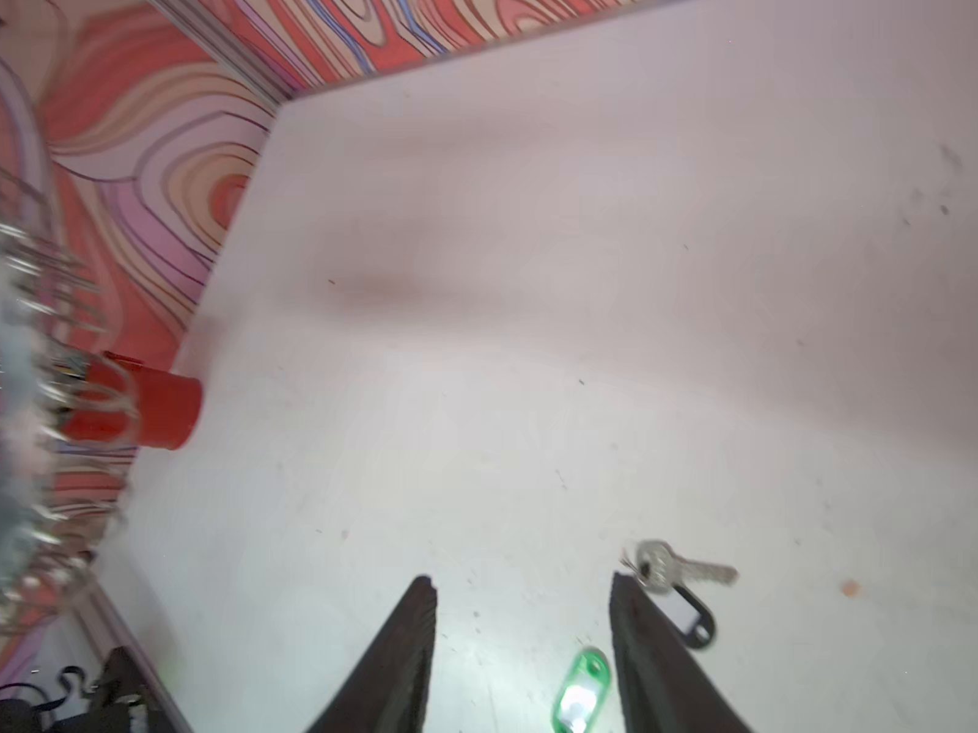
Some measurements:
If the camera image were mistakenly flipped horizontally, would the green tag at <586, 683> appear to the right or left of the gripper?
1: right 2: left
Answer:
2
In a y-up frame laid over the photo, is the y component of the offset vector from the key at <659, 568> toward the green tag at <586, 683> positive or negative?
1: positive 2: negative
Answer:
2
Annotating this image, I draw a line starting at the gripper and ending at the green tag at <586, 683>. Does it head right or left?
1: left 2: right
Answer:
2
